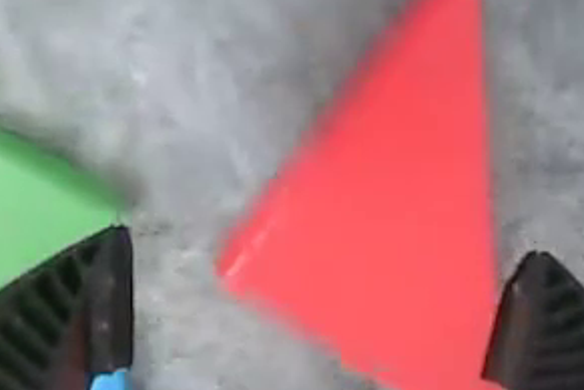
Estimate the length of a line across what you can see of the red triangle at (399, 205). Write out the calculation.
Real size ≈ 4.1 cm
Opposite edges: (250, 214), (489, 200)
Size in pixels = √((489 - 250)² + (214 - 200)²) = 239 px
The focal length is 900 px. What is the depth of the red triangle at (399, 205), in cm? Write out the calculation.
Depth = focal length × real size / size in pixels = 900 × 4.1 / 239 = 15.4 cm
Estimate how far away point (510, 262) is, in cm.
16.6
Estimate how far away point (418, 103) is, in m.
0.148
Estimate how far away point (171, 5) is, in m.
0.149
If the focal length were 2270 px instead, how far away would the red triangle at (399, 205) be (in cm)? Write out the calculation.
Depth = focal length × real size / size in pixels = 2270 × 4.1 / 239 = 38.9 cm
